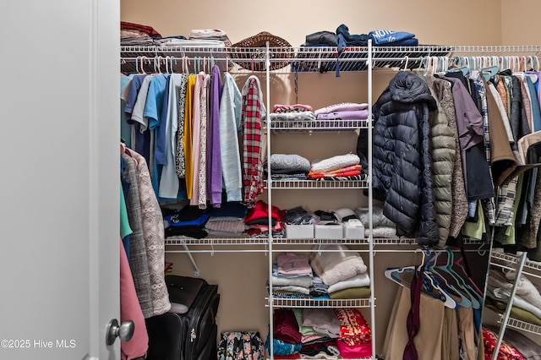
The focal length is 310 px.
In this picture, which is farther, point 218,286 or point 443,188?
point 218,286

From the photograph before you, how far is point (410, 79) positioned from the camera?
1.67 metres

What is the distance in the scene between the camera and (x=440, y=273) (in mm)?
2029

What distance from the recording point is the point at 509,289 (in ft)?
5.16

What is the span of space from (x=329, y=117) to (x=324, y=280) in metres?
0.99

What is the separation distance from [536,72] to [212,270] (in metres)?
2.34

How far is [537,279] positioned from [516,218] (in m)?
0.30

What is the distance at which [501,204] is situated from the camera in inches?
62.0

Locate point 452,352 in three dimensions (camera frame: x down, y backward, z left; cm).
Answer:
(98, -173, -103)

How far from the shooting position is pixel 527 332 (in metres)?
1.49

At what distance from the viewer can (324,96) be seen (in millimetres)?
2189

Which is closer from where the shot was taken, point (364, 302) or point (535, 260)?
point (535, 260)

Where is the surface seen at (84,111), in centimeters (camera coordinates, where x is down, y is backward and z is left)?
(-15, -68, 41)

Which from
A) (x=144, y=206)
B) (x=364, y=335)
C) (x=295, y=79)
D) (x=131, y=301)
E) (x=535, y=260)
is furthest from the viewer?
(x=295, y=79)

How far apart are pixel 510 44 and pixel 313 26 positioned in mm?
1381

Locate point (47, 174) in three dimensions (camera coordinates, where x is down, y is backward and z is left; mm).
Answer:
(-10, -557, 406)

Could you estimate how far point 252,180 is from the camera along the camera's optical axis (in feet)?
5.64

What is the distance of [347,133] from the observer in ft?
7.14

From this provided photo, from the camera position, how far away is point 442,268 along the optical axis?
1916mm

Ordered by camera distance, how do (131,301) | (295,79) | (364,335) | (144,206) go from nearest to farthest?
(131,301) < (144,206) < (364,335) < (295,79)

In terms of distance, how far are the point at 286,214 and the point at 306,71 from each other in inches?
39.3

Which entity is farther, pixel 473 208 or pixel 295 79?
pixel 295 79

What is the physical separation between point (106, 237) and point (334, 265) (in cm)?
140
